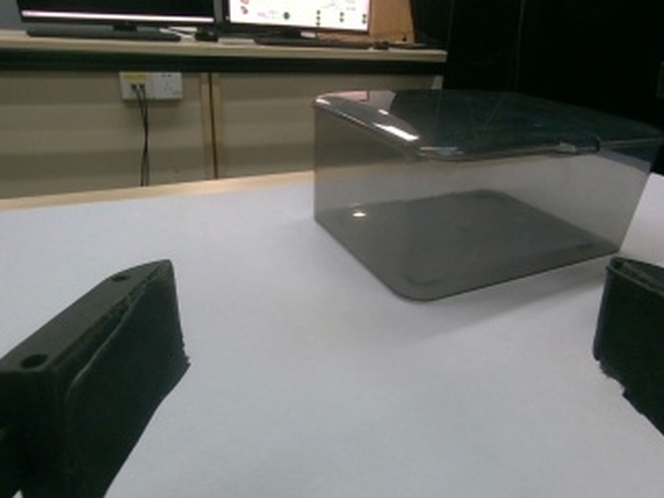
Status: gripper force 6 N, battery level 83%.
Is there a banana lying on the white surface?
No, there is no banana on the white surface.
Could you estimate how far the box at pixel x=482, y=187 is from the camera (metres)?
It's about 0.267 m away.
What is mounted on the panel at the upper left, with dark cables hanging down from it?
Electrical wall sockets
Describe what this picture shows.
A transparent smoky-grey box with a lid sits on a white surface between two dark gripper fingers, with monitors on a desk in the background.
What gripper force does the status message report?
The reported gripper force is 6 N.
